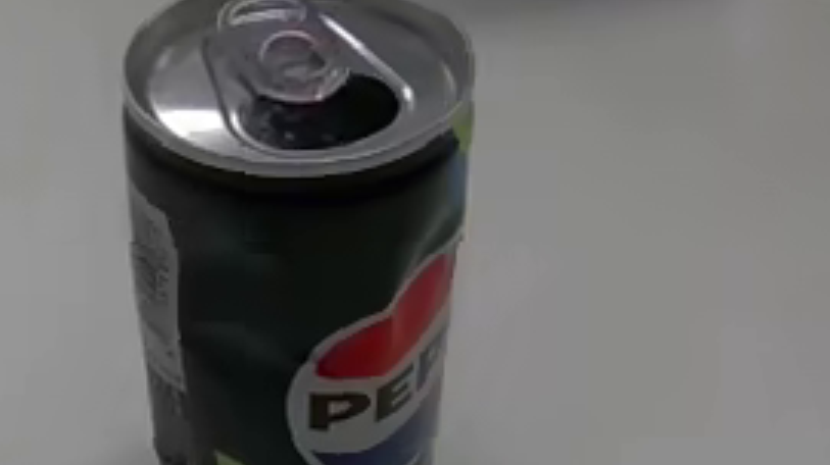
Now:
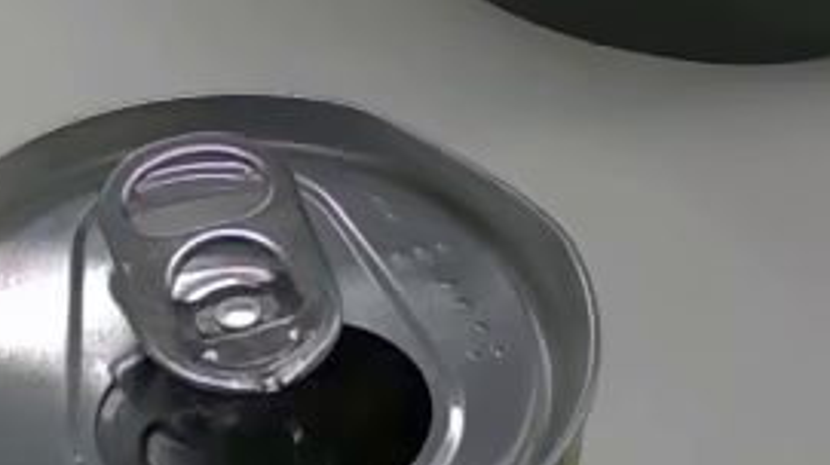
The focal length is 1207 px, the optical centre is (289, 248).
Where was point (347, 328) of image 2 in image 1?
[351, 75]
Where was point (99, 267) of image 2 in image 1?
[219, 59]
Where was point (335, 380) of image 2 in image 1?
[349, 96]
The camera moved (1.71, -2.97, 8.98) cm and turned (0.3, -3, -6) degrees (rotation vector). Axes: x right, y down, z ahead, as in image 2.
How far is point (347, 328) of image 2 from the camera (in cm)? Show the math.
In image 1: (351, 75)
Lens distortion: small
With the camera's turn undone = (351, 75) rotated by (-0.3, 3, 6) degrees = (432, 91)
Parallax in y = 91 - 328 = -237 px
Pixels from centre = 91 - 248 = -157 px
Depth = (focal length * move down - pixels from centre * move ahead) / parallax = (1207 * (-2.97) - (-157) * 8.98) / (-237) = (-3584.79 - (-1409.86)) / (-237) = -2174.93 / (-237) = 9.2 cm
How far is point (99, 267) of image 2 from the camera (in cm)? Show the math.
In image 1: (219, 59)
Lens distortion: small
With the camera's turn undone = (219, 59) rotated by (-0.3, 3, 6) degrees = (302, 63)
Parallax in y = 63 - 267 = -204 px
Pixels from centre = 63 - 248 = -185 px
Depth = (focal length * move down - pixels from centre * move ahead) / parallax = (1207 * (-2.97) - (-185) * 8.98) / (-204) = (-3584.79 - (-1661.3)) / (-204) = -1923.49 / (-204) = 9.4 cm
